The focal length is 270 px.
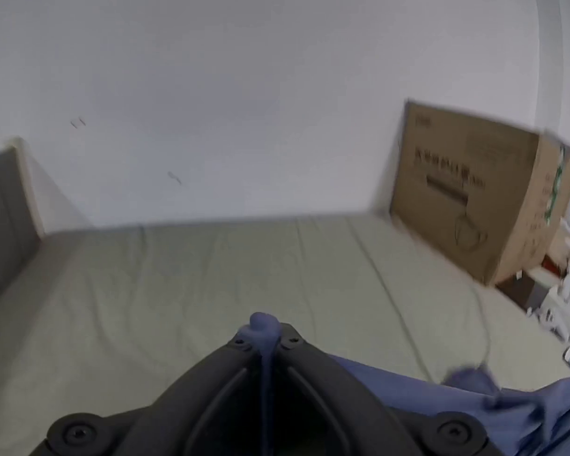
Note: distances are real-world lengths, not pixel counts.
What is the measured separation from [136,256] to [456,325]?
0.91 m

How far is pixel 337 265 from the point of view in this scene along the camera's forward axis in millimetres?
770

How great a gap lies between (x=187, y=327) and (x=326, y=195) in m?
0.76

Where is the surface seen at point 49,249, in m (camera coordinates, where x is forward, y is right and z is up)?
(0.681, -0.811, -0.084)

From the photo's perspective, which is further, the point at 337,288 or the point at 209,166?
the point at 209,166

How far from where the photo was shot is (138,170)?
81.1cm

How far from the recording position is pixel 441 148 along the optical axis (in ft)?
2.83

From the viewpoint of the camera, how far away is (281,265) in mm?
754

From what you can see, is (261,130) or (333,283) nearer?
(333,283)

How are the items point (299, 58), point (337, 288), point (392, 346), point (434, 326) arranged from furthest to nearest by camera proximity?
1. point (299, 58)
2. point (337, 288)
3. point (434, 326)
4. point (392, 346)

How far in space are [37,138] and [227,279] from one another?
33.12 inches

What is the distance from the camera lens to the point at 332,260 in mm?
793

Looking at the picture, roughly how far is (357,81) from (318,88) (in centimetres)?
16.8

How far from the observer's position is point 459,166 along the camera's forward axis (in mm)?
795

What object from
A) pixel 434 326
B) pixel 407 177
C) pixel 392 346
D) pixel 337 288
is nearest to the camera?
pixel 392 346

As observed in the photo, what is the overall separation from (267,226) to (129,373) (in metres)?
0.68

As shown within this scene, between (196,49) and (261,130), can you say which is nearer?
(196,49)

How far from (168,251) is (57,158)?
21.60 inches

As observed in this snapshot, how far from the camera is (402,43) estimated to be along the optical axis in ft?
2.80

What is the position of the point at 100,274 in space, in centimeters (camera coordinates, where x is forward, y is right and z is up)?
(61.8, -50.8, -13.6)

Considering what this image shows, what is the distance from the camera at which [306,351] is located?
88 mm

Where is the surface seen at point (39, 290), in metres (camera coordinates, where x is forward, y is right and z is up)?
(0.509, -0.668, -0.184)

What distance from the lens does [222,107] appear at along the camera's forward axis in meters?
0.81
